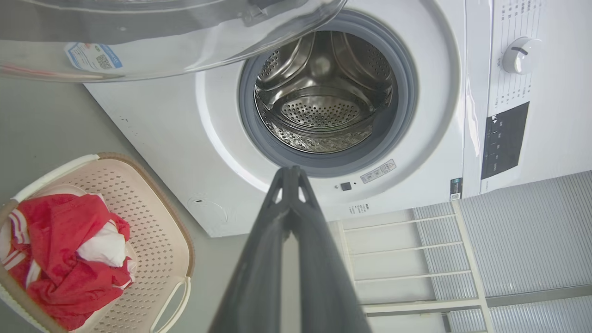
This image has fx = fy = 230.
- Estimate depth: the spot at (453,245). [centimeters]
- 170.0 cm
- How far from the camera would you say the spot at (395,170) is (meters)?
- 0.512 m
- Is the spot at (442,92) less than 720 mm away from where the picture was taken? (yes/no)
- Yes
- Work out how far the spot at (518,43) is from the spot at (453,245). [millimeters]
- 1814 mm
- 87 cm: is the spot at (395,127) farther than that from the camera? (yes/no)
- No
